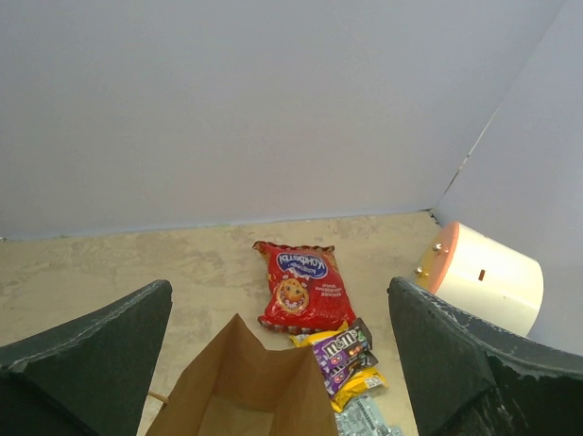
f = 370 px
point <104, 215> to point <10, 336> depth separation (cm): 17.7
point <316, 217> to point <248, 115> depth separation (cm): 26.3
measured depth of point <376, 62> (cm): 74.3
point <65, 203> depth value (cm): 74.3
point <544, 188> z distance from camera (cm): 84.1
